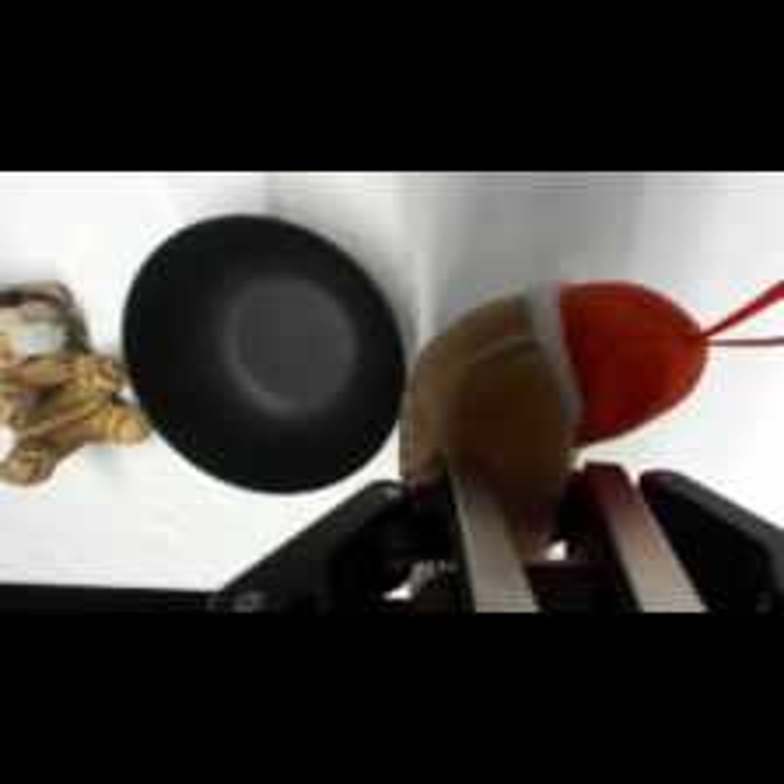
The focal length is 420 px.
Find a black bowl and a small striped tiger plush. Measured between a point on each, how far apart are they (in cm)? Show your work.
Black bowl: pixel (260, 348), depth: about 30.6 cm
Small striped tiger plush: pixel (57, 397), depth: about 29.9 cm
Offset across the image: about 14.5 cm
Depth offset = 30.6 - 29.9 = 0.7 cm
Total distance = sqrt(offset across the image^2 + depth offset^2) = sqrt(14.5^2 + 0.7^2) = 14.5 cm
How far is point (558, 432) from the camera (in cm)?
11.6
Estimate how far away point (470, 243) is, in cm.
26.8
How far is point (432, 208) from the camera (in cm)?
26.3
